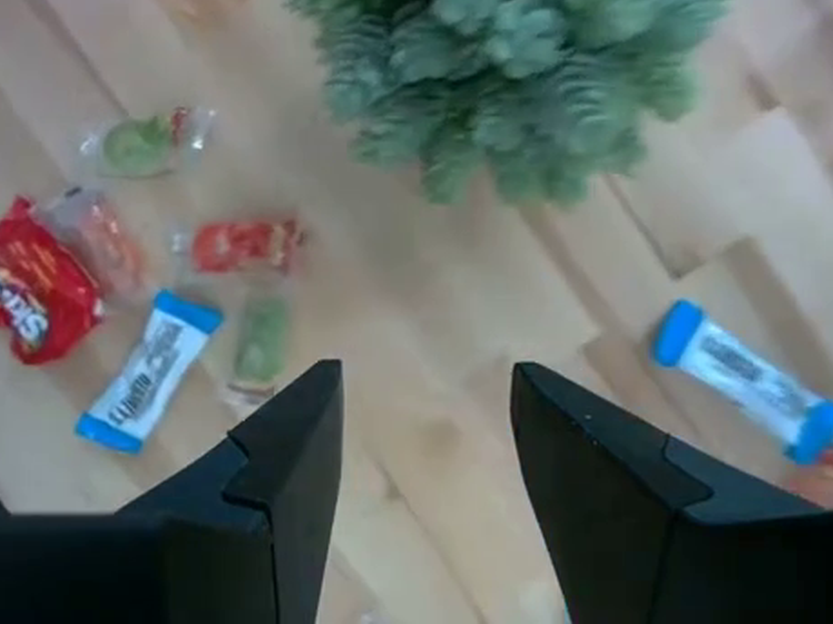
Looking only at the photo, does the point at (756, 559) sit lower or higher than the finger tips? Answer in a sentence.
The point at (756, 559) is lower in the photo.

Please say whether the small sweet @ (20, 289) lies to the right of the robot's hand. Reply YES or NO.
NO

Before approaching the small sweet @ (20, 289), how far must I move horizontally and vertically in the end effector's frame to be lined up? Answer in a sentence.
In the gripper's frame, pointing the fingers straight at the small sweet @ (20, 289) calls for a shift of 19.3cm to the left and 4.5cm down.

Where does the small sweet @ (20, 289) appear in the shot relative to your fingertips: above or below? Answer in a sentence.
In the shot, the small sweet @ (20, 289) is above the fingertips.

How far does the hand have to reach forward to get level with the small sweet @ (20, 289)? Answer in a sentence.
Moving straight along its axis, the tool tip reaches the level of the small sweet @ (20, 289) after 17.8cm.

